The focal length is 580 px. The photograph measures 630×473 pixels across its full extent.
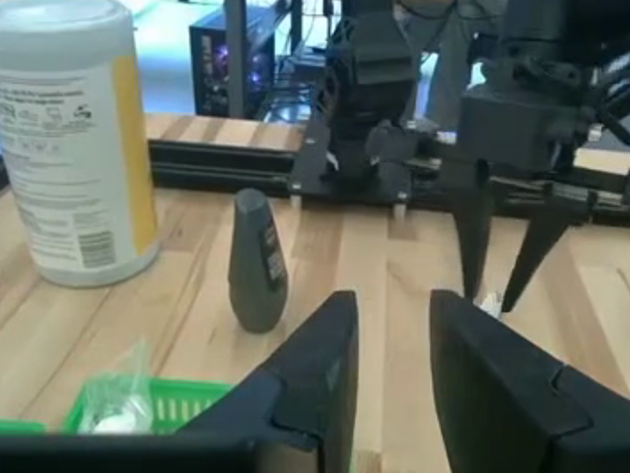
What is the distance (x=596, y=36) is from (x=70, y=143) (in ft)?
1.149

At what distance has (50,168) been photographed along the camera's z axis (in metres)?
0.431

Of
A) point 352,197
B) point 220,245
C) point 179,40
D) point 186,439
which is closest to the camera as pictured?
point 186,439

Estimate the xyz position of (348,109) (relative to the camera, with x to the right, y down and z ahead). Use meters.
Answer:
(0.033, -0.121, 0.546)

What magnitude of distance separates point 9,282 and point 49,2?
0.753 ft

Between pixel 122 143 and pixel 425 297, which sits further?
pixel 425 297

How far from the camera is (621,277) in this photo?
1.701ft

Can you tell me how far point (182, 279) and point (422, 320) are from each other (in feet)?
0.675

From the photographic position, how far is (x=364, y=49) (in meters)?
0.508

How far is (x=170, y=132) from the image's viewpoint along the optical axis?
73.2 cm

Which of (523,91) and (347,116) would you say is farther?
(347,116)

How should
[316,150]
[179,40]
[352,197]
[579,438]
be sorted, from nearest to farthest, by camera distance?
[579,438]
[352,197]
[316,150]
[179,40]

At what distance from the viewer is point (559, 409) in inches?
2.45

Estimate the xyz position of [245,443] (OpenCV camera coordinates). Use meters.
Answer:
(-0.004, 0.012, 0.035)

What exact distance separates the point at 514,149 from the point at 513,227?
0.317 m

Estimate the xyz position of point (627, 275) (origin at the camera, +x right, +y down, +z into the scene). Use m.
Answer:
(0.290, 0.037, 0.521)

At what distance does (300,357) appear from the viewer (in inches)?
3.02

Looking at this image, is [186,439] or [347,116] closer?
[186,439]

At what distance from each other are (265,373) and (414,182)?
0.553m

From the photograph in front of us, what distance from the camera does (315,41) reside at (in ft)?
10.162

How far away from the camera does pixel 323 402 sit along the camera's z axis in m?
0.065

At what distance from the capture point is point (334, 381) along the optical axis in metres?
0.070

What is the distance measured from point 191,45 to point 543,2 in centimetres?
228.5
